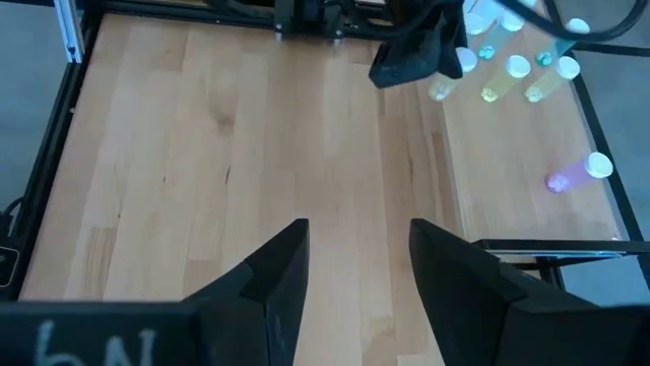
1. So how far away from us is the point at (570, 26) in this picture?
About 404 millimeters.
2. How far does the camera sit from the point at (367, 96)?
About 576 millimeters.
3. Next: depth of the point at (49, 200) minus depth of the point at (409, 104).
About -143 millimeters.
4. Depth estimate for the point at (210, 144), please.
About 502 millimeters.
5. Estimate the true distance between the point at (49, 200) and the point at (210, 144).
About 226 millimeters.
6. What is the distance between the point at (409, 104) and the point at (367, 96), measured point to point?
About 79 millimeters.
